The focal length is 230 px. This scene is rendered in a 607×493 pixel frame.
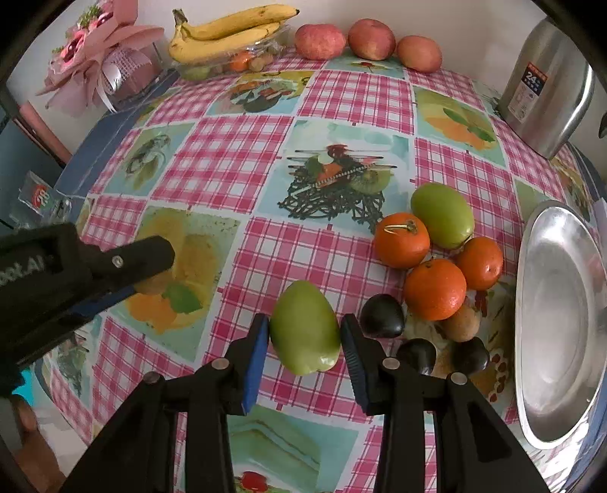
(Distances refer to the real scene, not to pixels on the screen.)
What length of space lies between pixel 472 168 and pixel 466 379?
207mm

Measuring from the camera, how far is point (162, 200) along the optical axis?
0.197 m

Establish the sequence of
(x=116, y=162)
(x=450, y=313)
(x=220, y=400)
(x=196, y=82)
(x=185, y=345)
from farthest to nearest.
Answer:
(x=196, y=82)
(x=116, y=162)
(x=185, y=345)
(x=450, y=313)
(x=220, y=400)

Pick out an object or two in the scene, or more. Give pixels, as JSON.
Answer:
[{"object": "steel plate", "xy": [561, 341]}]

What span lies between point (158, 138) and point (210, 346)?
0.907 ft

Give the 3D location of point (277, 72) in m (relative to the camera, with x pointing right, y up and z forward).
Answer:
(-0.037, 0.276, 0.256)

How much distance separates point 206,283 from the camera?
0.165 m

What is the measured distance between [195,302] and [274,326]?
0.077 meters

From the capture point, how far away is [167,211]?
192mm

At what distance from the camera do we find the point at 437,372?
0.126 metres

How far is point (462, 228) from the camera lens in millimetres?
124

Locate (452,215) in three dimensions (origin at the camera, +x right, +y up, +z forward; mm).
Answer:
(97, 30, 126)

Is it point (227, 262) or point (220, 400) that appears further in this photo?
point (227, 262)

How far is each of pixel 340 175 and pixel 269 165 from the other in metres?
0.064

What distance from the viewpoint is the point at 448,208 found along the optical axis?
127mm

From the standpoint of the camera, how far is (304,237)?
0.168 meters

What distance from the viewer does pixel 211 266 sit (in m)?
0.168

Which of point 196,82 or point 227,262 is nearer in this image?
point 227,262
